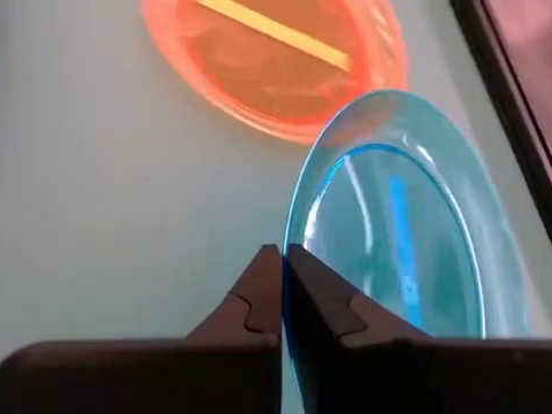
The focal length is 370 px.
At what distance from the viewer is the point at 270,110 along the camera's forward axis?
0.196 m

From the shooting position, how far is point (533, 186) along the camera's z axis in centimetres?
28.2

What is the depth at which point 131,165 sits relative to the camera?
155mm

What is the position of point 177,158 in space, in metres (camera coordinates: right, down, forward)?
(-0.045, -0.022, 0.166)

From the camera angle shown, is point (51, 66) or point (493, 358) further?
point (51, 66)

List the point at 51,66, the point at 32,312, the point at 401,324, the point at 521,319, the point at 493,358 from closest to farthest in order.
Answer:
the point at 493,358 → the point at 401,324 → the point at 32,312 → the point at 51,66 → the point at 521,319

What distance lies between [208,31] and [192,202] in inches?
3.75

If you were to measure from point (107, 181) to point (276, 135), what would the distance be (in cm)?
8.5

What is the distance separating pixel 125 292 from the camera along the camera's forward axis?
0.140m

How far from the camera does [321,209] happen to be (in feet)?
0.460

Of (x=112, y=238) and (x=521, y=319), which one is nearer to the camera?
(x=112, y=238)

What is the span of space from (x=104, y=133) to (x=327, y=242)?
0.103 m

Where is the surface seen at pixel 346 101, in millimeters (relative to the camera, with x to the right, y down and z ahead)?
(41, -61, 222)

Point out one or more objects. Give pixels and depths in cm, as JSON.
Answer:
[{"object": "cyan plate", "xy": [404, 253], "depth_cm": 16.2}, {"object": "orange plate", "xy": [276, 58], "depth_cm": 20.9}]

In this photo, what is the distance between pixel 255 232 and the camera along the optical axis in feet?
0.568

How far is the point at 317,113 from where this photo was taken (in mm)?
210

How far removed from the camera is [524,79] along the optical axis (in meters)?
0.315

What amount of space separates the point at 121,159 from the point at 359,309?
124mm
